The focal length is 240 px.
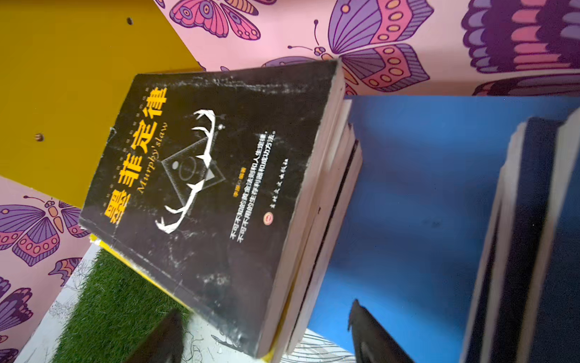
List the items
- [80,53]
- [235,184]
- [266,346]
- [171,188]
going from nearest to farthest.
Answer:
[266,346], [235,184], [171,188], [80,53]

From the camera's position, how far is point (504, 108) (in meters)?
0.192

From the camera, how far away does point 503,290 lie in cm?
11.2

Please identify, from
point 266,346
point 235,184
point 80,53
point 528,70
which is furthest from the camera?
point 528,70

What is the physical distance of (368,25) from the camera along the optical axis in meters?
0.319

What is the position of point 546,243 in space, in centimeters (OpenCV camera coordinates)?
(9.9, 2.3, 10.5)

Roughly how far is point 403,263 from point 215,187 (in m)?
0.134

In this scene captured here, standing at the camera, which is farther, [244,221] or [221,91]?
[221,91]

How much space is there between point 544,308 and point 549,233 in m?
0.027

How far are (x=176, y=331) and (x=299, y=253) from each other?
68 mm

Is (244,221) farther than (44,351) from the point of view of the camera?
No

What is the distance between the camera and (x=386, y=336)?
0.079 m

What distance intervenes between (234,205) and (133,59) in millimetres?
196

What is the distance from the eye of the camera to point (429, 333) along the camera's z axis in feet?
0.492

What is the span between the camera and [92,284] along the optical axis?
1.389ft

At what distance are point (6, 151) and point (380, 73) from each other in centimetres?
41.7

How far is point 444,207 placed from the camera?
0.177 meters

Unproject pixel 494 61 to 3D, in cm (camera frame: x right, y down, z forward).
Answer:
(22.6, -12.5, 29.7)

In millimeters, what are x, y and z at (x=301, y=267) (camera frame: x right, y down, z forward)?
(5, 45, 136)

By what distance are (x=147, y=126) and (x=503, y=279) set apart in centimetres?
23.6

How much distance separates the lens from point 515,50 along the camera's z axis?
0.281 m

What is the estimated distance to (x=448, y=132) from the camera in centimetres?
19.8
